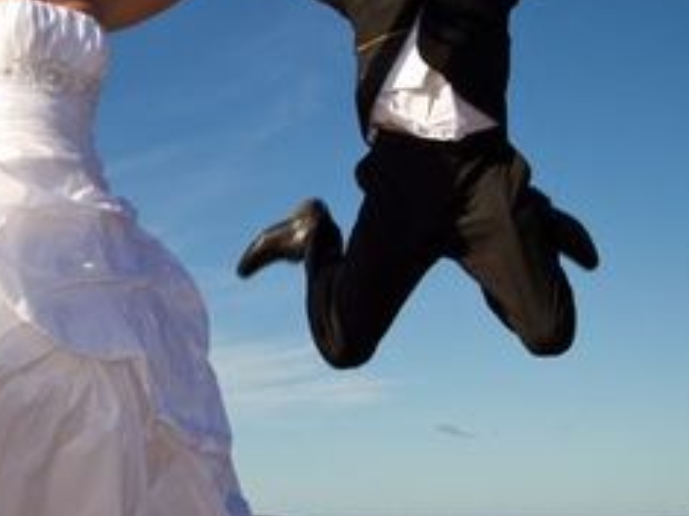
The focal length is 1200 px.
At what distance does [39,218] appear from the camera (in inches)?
176

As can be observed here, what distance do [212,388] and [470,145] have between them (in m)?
2.17

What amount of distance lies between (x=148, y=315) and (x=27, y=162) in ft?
2.48

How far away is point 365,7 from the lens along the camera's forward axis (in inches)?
251

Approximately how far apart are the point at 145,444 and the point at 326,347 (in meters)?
1.83

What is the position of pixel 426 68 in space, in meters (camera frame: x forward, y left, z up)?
(6.30, -0.42, 0.99)

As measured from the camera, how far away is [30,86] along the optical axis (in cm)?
483

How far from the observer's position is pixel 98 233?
15.2 ft

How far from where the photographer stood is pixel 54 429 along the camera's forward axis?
4382mm

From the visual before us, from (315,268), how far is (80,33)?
2.06 meters

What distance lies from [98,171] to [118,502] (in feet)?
4.52

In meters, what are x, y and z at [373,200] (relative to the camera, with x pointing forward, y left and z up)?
(6.36, -0.15, 0.30)

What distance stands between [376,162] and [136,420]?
2.42 metres

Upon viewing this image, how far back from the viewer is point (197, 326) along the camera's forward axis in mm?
4947

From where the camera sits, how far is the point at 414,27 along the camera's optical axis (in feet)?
20.5

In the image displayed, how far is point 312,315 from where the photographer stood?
20.7ft

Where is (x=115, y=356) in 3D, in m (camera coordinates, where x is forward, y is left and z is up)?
(4.38, 0.84, -0.36)

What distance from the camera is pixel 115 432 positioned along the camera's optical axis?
4.40 meters
